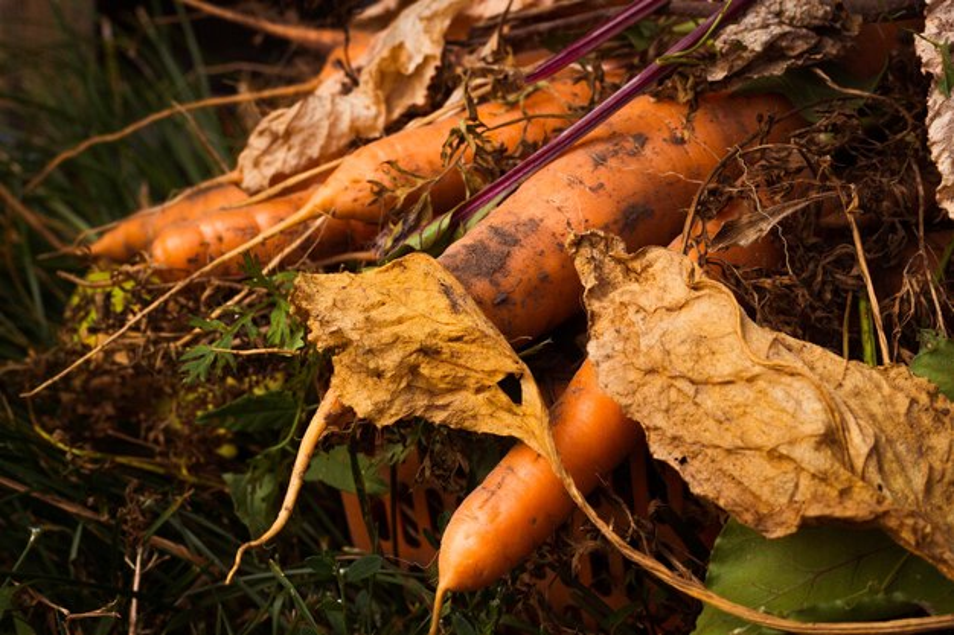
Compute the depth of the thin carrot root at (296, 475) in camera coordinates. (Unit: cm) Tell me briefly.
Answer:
59.3 cm.
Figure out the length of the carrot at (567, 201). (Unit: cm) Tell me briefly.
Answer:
Roughly 28.9 cm.
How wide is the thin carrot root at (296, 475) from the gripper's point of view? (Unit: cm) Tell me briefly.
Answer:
Close to 0.5 cm.
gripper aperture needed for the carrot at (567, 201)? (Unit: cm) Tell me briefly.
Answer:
Maybe 4.7 cm.
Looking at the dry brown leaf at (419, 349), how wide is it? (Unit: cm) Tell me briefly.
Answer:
Something like 5.9 cm.
